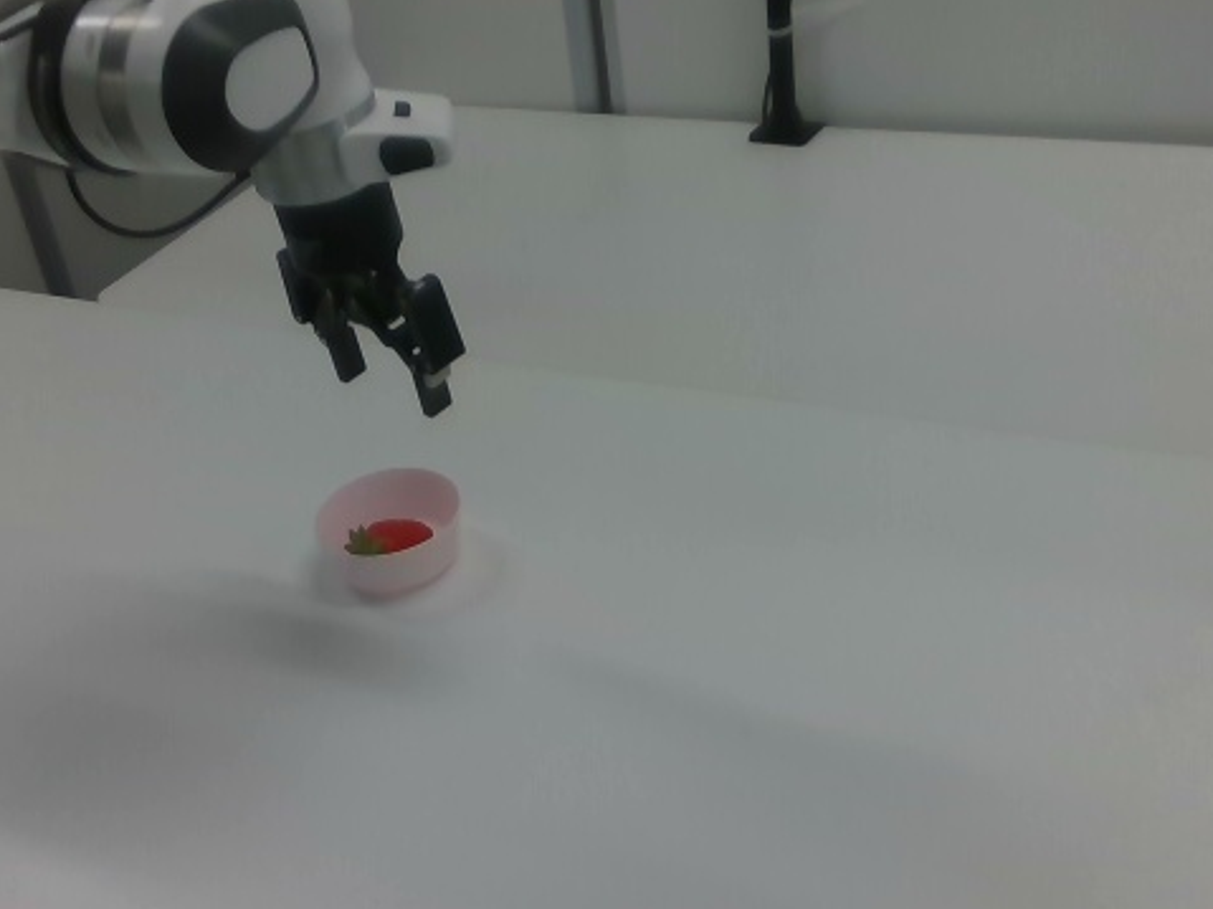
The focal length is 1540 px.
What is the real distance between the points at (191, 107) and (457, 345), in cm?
25.3
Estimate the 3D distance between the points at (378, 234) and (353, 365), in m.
0.15
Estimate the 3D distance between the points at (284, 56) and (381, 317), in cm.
20.9
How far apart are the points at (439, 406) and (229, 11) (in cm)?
30.4
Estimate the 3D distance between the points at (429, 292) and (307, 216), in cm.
8.9
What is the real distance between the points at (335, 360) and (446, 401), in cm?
10.1
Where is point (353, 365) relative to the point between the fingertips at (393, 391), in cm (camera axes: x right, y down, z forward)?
-3.1, -1.9, 2.4
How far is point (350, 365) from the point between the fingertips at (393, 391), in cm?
4.4
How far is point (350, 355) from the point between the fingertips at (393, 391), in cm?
4.6
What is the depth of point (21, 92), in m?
0.85
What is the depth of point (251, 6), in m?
0.83
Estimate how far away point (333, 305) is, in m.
1.02
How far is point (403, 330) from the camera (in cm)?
100.2
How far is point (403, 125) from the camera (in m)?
0.93
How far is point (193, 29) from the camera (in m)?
0.81
